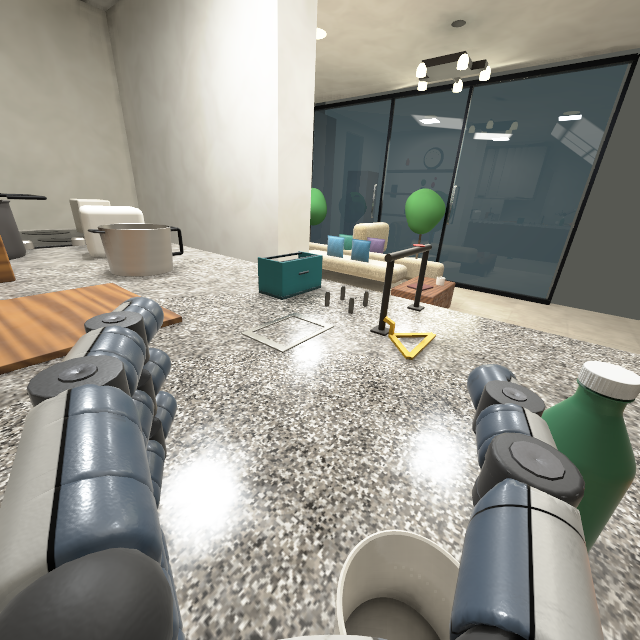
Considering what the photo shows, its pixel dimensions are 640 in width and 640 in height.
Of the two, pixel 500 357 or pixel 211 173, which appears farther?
pixel 211 173

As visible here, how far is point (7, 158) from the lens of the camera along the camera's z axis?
2879 millimetres

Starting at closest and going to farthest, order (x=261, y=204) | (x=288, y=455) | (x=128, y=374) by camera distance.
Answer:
(x=128, y=374) → (x=288, y=455) → (x=261, y=204)

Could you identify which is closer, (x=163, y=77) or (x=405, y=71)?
(x=163, y=77)

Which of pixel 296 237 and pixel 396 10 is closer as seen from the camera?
pixel 296 237

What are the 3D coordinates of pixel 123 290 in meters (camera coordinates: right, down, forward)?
(-0.703, -0.105, 1.061)

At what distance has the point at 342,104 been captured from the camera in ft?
17.582

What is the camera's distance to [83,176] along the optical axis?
3.361 metres

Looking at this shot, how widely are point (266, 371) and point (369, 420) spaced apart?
25.0 centimetres

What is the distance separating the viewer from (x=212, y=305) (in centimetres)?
101.5

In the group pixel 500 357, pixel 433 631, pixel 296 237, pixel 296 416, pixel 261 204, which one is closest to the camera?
pixel 433 631

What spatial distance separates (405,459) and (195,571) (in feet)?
0.972

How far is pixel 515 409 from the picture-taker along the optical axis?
10.1 centimetres

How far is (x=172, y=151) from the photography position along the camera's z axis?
3.100 m

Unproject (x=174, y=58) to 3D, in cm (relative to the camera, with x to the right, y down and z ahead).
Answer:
(-132.2, -237.5, 269.6)

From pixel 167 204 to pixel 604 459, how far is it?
4.036m

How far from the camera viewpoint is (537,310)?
4.077 m

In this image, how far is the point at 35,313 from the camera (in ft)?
2.741

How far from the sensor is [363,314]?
100.6cm

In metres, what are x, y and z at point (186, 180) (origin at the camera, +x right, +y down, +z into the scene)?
(-1.390, -1.452, 3.089)

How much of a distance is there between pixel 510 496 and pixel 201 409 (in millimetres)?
536

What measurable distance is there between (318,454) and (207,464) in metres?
0.159

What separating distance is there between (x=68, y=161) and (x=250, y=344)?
397.7cm
